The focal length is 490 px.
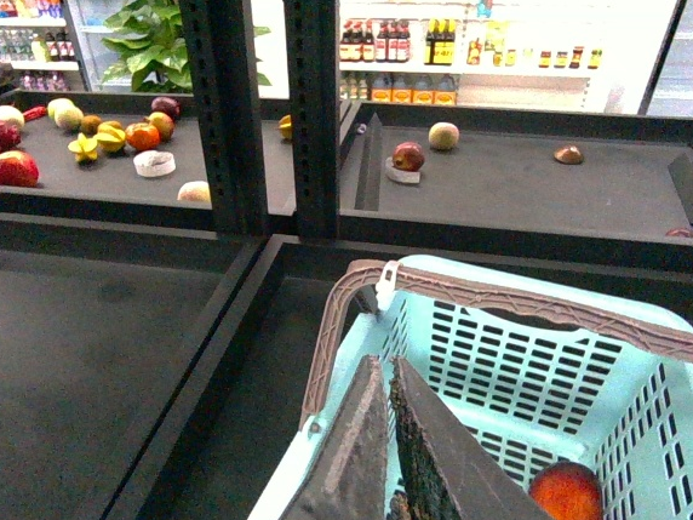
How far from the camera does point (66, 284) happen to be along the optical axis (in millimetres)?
824

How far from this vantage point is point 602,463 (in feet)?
1.637

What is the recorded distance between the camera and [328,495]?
0.067 metres

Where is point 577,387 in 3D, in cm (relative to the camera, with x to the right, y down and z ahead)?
(24.7, 13.6, 51.8)

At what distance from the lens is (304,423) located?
1.106ft

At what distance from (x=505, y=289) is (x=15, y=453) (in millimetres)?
576

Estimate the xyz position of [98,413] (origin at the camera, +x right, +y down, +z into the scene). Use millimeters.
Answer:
(-310, 192, 590)

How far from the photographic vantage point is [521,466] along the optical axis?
1.724 ft

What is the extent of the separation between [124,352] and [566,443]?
588mm

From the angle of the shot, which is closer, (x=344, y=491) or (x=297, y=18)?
(x=344, y=491)

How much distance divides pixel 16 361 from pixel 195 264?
0.999ft

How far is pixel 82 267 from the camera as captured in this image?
34.15 inches

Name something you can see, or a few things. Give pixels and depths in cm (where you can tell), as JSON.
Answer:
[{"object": "basket", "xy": [519, 280]}, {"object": "mango", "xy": [567, 497], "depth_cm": 44.4}]

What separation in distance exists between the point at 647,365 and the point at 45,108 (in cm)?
188.5

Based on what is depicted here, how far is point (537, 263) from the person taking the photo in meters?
0.798

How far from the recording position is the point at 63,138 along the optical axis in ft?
4.797

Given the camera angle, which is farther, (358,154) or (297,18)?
(358,154)

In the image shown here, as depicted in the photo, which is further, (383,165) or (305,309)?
(383,165)
